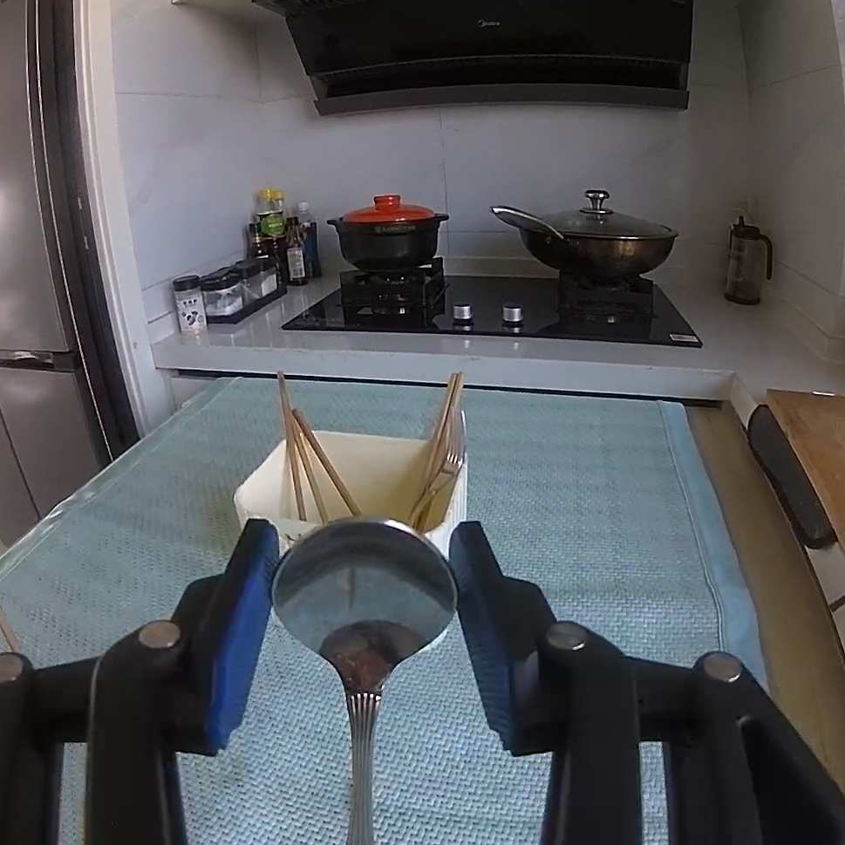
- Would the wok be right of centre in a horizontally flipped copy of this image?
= no
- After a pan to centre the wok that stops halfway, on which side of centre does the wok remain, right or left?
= right
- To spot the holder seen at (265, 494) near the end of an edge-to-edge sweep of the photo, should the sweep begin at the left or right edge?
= right
